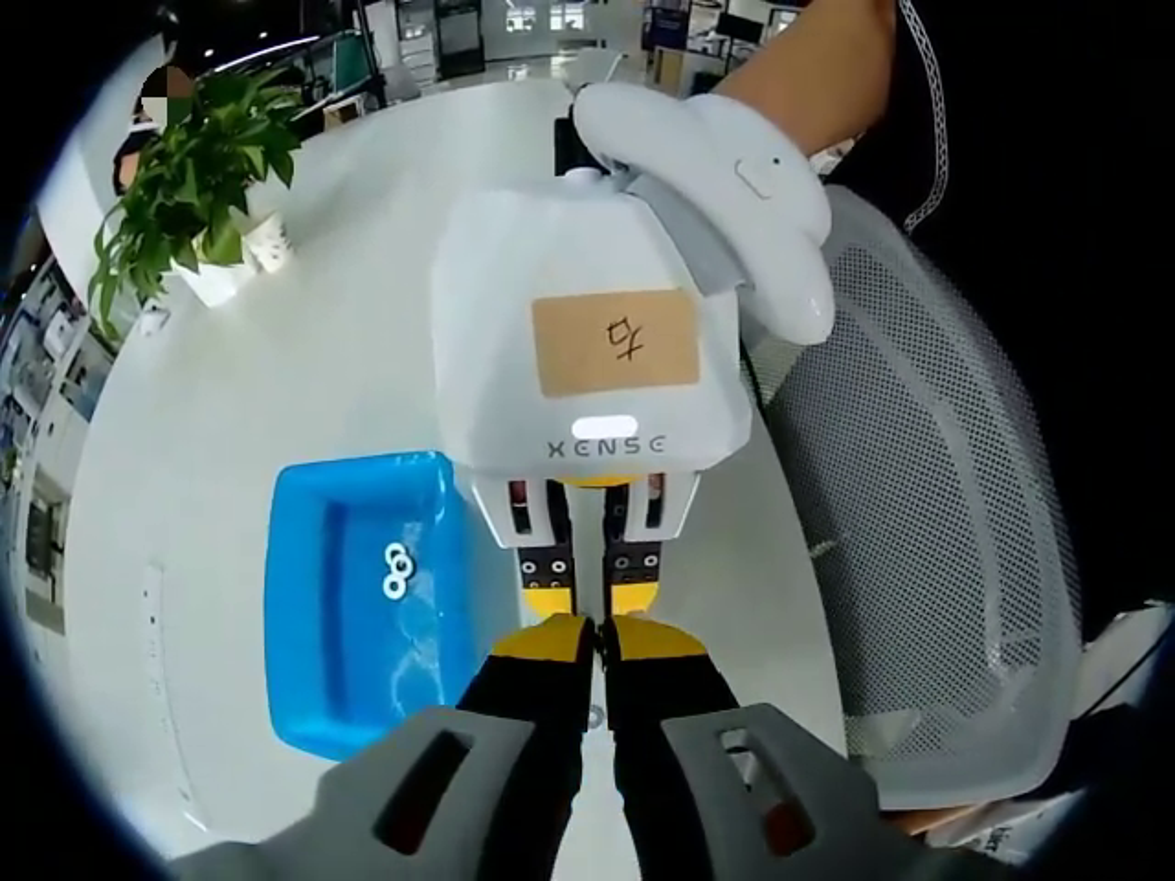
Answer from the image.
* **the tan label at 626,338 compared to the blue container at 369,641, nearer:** the tan label
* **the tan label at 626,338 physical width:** 1.4 centimeters
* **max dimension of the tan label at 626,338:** 2.4 centimeters
